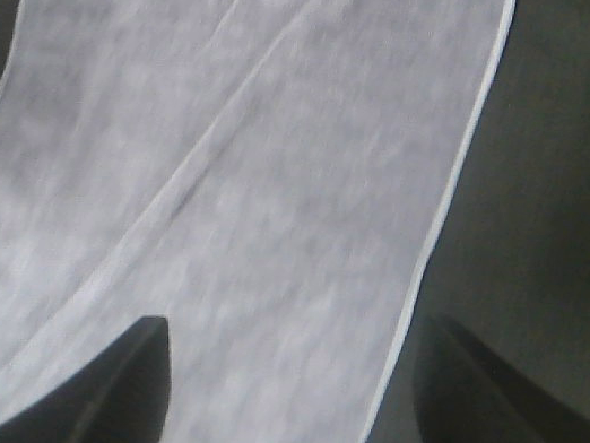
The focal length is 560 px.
the spot at column 367, row 75 z-depth: 334 mm.
distance from the spot at column 256, row 408 to the spot at column 367, row 75: 210 mm.
camera depth of the spot at column 258, row 232: 345 mm.
camera depth of the spot at column 347, row 388: 333 mm.
the spot at column 444, row 118 depth (from camera): 325 mm.
dist the spot at column 347, row 388 to the spot at column 258, row 232: 106 mm.
